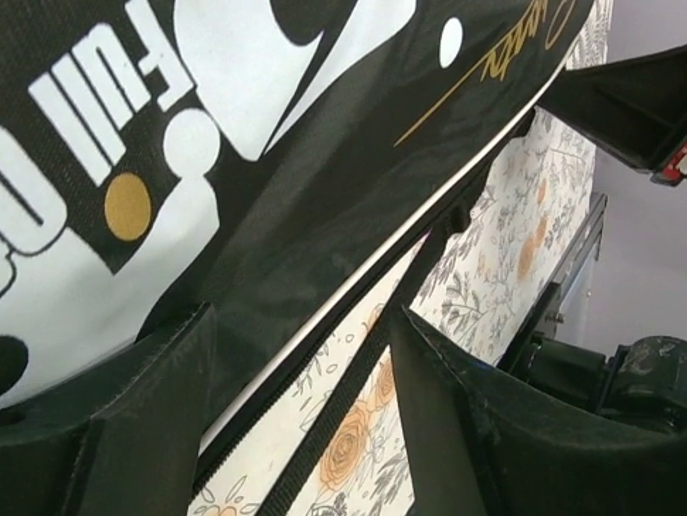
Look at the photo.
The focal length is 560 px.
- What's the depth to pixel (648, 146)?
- 315 mm
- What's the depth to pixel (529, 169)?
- 411 mm
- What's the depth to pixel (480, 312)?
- 383 mm
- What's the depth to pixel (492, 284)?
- 393 mm
